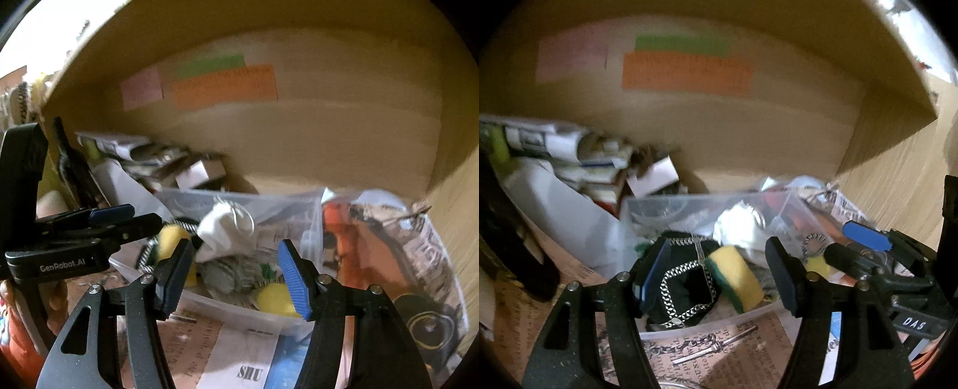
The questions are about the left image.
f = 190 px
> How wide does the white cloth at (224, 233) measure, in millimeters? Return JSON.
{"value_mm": 76}
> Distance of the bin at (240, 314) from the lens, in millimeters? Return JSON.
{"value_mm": 129}
